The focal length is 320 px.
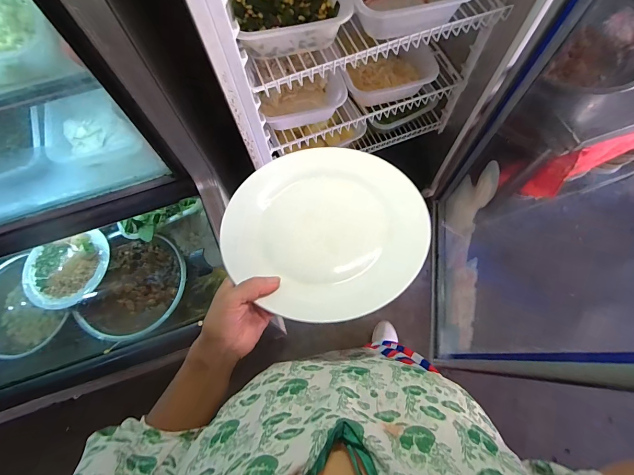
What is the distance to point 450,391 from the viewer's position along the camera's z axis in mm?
307

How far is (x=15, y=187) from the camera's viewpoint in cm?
75.6

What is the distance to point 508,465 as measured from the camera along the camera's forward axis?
0.25 metres

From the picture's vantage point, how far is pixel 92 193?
73.2 cm

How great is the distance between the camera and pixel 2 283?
103.1 centimetres

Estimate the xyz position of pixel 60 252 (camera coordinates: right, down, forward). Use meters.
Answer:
(-0.761, 0.044, 0.962)

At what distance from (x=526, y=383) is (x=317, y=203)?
1373 mm

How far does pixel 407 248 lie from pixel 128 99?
0.49m

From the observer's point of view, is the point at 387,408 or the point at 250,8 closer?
the point at 387,408

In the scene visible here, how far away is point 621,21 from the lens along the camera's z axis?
70.1 cm

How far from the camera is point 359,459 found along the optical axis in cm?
22.7

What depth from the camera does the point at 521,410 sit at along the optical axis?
4.239 ft

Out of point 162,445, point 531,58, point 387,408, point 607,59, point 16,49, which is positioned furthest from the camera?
point 607,59

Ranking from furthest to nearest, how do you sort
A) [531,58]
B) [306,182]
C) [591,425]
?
[591,425] > [531,58] > [306,182]

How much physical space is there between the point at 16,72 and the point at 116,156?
0.741 ft

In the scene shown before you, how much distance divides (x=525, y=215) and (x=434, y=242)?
55.3 centimetres

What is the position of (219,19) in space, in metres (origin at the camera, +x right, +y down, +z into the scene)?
(-0.115, -0.258, 0.382)

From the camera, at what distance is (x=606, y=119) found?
2.452ft

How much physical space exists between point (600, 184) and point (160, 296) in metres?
1.80

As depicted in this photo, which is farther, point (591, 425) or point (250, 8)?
point (591, 425)

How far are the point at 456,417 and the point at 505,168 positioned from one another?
99.8cm

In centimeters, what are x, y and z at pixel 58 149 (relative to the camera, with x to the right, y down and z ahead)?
(-60.9, -20.7, 76.3)

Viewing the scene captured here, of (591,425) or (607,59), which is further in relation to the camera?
(591,425)
